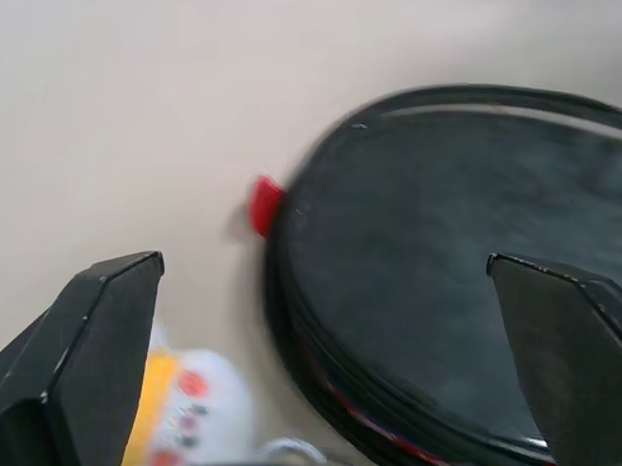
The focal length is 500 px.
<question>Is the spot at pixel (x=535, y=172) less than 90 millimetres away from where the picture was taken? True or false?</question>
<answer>false</answer>
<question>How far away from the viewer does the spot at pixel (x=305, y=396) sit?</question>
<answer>173 millimetres</answer>
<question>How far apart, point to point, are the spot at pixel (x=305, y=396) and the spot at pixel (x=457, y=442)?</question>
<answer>51 millimetres</answer>
